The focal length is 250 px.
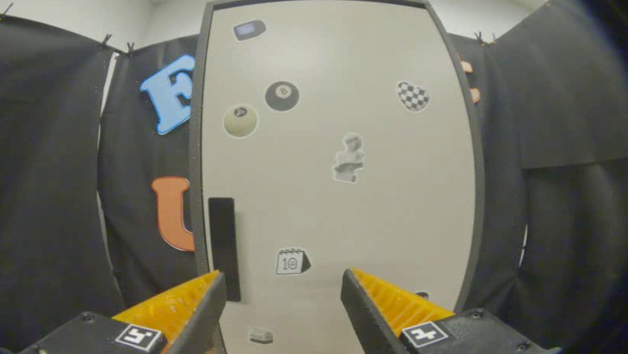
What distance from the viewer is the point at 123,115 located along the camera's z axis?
789 millimetres

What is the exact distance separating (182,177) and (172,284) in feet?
1.505

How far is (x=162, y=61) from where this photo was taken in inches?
32.72

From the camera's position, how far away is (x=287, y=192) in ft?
0.921

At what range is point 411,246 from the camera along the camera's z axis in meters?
0.272

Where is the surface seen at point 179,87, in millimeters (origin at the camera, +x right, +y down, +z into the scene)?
(-505, -405, 819)

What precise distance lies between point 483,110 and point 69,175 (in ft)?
5.233

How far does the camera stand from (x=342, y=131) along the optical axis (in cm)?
27.8

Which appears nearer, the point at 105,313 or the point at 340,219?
the point at 340,219

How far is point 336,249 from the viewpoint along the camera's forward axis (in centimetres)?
27.7

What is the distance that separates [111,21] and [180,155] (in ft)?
4.710

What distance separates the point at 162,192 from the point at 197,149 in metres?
0.622

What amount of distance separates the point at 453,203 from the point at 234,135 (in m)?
0.280

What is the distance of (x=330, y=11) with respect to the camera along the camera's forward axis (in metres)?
0.286

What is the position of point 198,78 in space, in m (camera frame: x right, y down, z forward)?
(-0.153, -0.157, 0.293)

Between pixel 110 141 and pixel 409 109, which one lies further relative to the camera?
pixel 110 141

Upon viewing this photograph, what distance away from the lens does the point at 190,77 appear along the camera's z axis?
0.822 m

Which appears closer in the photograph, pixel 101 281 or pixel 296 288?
pixel 296 288

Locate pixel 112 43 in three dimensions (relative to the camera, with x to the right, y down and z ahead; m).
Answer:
(-0.921, -0.761, 0.738)

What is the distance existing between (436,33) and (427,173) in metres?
0.238

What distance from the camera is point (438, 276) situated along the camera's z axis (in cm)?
26.9
